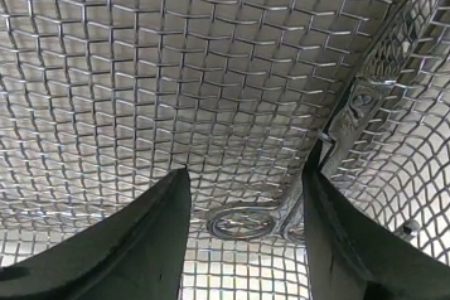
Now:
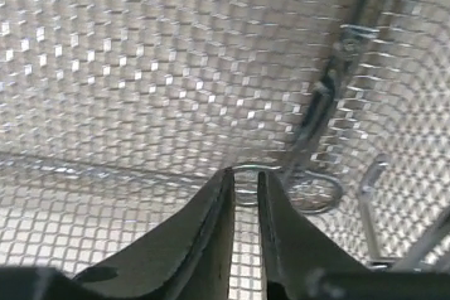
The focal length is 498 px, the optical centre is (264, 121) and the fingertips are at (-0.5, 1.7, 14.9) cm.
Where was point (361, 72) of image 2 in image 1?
[376, 116]
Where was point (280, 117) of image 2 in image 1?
[275, 161]
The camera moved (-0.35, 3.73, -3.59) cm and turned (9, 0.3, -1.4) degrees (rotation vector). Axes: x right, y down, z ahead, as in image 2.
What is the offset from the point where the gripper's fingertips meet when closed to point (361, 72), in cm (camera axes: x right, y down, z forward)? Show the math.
In image 1: (376, 116)
Lens distortion: small
With the camera's turn undone = (376, 116) rotated by (-9, -0.3, 1.4) degrees = (374, 197)
Parallax in y = 197 − 72 = 125 px
Pixels from centre = 197 − 121 = 76 px
Depth = (focal length × move down − pixels from centre × move ahead) ÷ parallax = (498 × 3.73 − 76 × (-3.59)) ÷ 125 = (1857.54 − (-272.84)) ÷ 125 = 2130.38 ÷ 125 = 17.0 cm
Right of the camera = (x − centre x) × depth ÷ focal length = (361 − 264) × 17.0 ÷ 498 = 3.3 cm
Down from the camera = (y − centre y) × depth ÷ focal length = (72 − 121) × 17.0 ÷ 498 = -1.7 cm
From the fingertips = (right, down, depth) − fingertips = (3.3, -1.7, 17.0) − (-0.5, 1.7, 14.9) = (3.8, -3.4, 2.1) cm
Between the fingers? no
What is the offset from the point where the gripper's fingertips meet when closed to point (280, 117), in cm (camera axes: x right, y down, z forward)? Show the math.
In image 1: (275, 161)
Lens distortion: small
With the camera's turn undone = (275, 161) rotated by (-9, -0.3, 1.4) degrees = (271, 242)
Parallax in y = 242 − 117 = 125 px
Pixels from centre = 242 − 121 = 121 px
Depth = (focal length × move down − pixels from centre × move ahead) ÷ parallax = (498 × 3.73 − 121 × (-3.59)) ÷ 125 = (1857.54 − (-434.39)) ÷ 125 = 2291.93 ÷ 125 = 18.3 cm
Right of the camera = (x − centre x) × depth ÷ focal length = (280 − 264) × 18.3 ÷ 498 = 0.6 cm
Down from the camera = (y − centre y) × depth ÷ focal length = (117 − 121) × 18.3 ÷ 498 = -0.1 cm
From the fingertips = (right, down, depth) − fingertips = (0.6, -0.1, 18.3) − (-0.5, 1.7, 14.9) = (1.1, -1.8, 3.4) cm
Between the fingers? no
